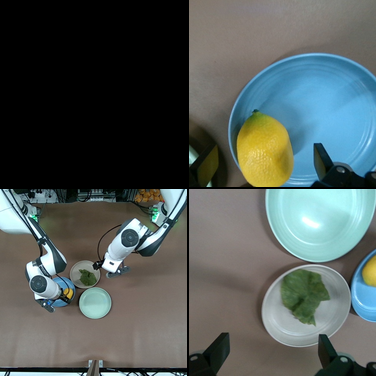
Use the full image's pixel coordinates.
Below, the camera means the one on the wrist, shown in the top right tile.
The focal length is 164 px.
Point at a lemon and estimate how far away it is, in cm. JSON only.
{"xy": [265, 151], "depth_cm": 15.7}
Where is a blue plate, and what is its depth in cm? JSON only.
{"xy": [335, 107], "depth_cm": 20.1}
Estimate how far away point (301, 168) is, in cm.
22.0
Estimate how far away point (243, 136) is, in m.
0.168
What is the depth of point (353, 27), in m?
0.186
